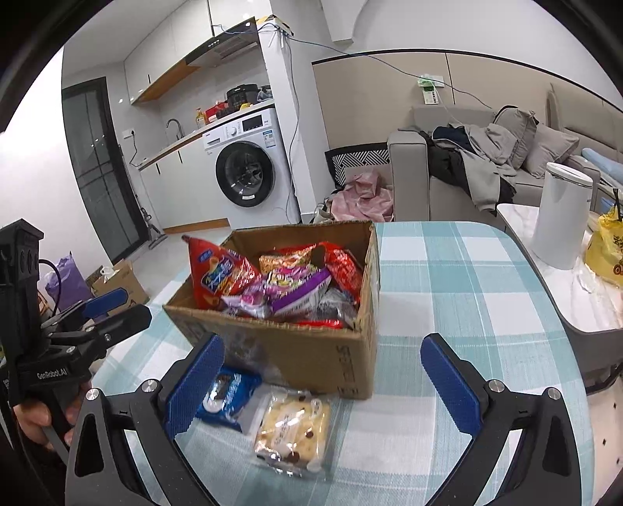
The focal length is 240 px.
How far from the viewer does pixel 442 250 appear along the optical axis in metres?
0.389

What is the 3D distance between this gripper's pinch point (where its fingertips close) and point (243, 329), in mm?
78

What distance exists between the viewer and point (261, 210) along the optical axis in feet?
6.835

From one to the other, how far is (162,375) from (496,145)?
1.753m

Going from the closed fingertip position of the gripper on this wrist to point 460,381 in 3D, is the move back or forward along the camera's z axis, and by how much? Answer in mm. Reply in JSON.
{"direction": "back", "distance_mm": 60}

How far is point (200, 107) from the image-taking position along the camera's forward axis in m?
2.090

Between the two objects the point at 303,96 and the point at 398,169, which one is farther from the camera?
the point at 303,96

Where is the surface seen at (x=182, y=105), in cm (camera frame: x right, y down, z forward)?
(-176.4, -207.5, 209.5)

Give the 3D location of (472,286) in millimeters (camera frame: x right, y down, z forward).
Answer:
(222, 25, 302)

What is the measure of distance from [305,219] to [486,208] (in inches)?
60.19

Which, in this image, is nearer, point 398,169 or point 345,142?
point 398,169

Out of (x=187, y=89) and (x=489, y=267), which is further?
(x=187, y=89)

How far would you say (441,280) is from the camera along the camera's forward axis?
0.329 m

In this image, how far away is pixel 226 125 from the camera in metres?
1.601

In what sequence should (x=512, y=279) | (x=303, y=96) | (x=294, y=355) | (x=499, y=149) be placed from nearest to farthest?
(x=294, y=355)
(x=512, y=279)
(x=499, y=149)
(x=303, y=96)

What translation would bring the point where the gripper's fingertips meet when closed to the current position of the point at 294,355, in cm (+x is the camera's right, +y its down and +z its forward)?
(-2.2, 3.0, 4.8)

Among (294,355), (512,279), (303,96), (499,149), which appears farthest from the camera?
(303,96)

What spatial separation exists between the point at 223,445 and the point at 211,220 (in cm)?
245.5

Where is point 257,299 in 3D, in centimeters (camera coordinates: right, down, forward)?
(-5.7, 2.6, 20.4)

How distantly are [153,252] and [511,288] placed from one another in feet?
9.981

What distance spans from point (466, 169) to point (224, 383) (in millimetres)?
1324

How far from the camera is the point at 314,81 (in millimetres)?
2043

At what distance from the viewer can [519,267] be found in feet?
0.996

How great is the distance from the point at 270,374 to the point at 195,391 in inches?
6.12

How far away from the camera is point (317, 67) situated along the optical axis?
196.5cm

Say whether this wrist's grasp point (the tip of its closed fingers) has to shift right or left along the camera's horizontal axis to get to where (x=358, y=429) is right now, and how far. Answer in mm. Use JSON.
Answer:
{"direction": "right", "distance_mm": 32}

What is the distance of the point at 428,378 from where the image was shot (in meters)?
0.211
